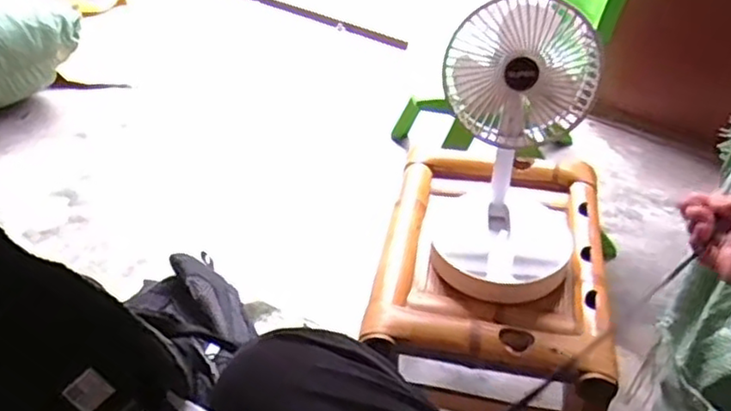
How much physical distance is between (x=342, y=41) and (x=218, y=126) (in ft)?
1.807

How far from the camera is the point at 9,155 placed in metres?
1.455

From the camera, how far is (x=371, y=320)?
75.3 cm

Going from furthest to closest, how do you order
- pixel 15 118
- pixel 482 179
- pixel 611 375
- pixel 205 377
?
pixel 15 118 > pixel 482 179 > pixel 611 375 > pixel 205 377

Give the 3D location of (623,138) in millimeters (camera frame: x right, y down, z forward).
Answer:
(575, -151, 1532)

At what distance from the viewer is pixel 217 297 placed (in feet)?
2.126

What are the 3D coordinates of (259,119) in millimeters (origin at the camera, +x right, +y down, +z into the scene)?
(-251, -203, 1599)

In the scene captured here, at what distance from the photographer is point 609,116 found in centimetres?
157.2

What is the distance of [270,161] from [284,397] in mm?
1200

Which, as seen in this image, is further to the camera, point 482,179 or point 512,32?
point 482,179

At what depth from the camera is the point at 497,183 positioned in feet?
2.900

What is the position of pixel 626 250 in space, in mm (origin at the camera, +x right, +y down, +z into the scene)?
(478, 82, 1263)

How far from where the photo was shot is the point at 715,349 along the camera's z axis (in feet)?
2.294

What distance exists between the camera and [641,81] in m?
1.537

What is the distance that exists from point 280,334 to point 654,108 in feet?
4.748

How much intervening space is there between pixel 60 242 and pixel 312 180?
59.2cm

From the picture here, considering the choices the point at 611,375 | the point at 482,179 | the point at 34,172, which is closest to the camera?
the point at 611,375

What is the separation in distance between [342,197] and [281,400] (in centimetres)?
121.1

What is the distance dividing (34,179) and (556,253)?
1079mm

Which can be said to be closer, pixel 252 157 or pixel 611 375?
pixel 611 375

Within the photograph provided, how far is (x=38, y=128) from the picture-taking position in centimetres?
152.9

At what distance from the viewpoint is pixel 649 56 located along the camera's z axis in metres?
1.479

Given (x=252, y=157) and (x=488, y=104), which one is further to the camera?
(x=252, y=157)
